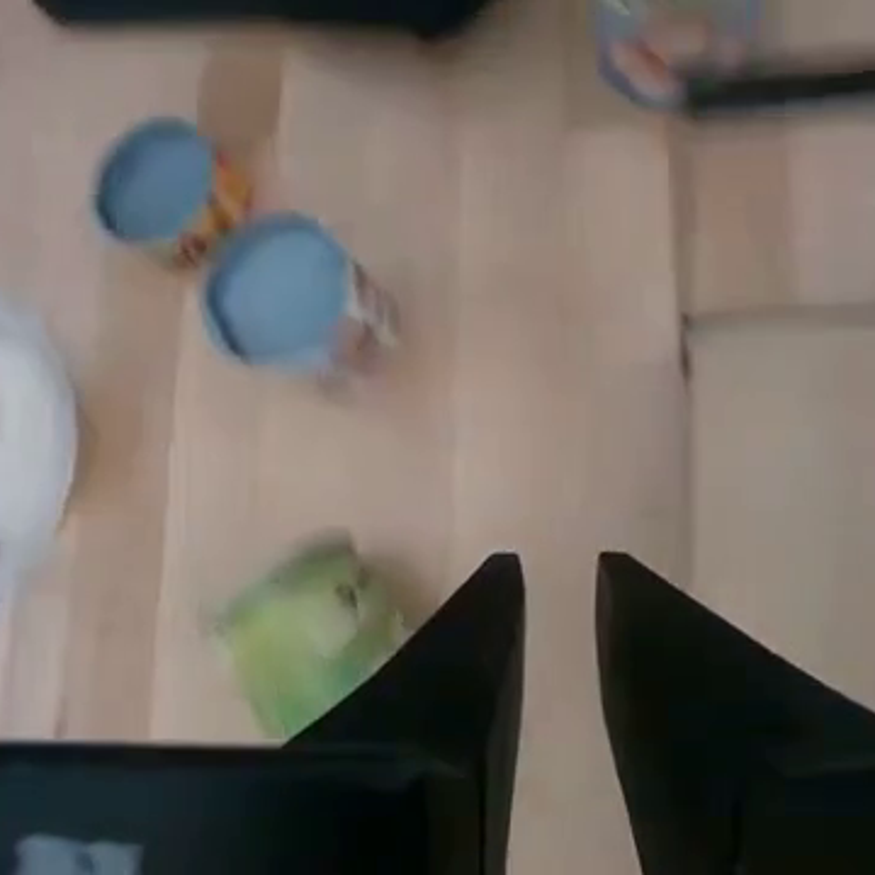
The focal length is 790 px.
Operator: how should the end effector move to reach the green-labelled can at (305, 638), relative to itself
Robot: 7.2 centimetres left, 10.1 centimetres down and 13.8 centimetres forward.
